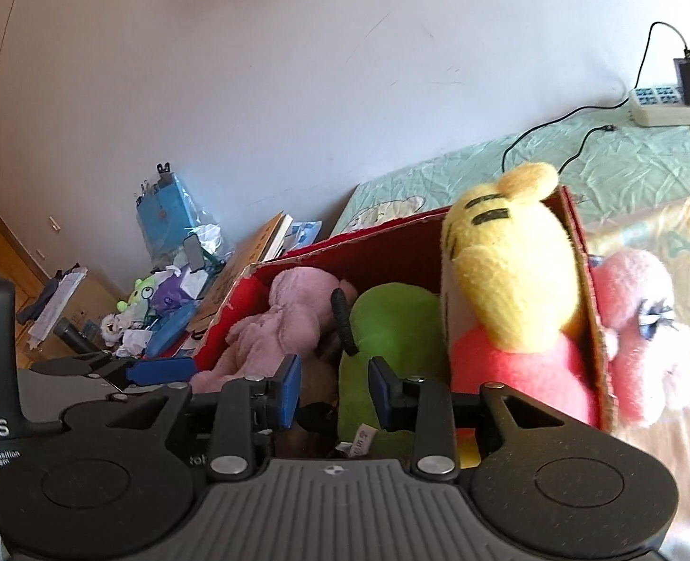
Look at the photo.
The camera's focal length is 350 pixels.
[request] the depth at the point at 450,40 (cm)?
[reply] 46.9 centimetres.
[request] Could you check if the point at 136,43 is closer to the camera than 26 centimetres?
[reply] No.
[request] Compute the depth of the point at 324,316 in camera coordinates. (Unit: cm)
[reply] 25.0 centimetres.
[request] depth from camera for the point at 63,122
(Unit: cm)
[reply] 79.5 centimetres.
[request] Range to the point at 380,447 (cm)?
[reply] 15.8 centimetres.
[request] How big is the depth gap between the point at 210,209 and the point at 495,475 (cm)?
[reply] 84.1 centimetres.
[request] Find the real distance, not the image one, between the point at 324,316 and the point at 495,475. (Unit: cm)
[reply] 20.2 centimetres.
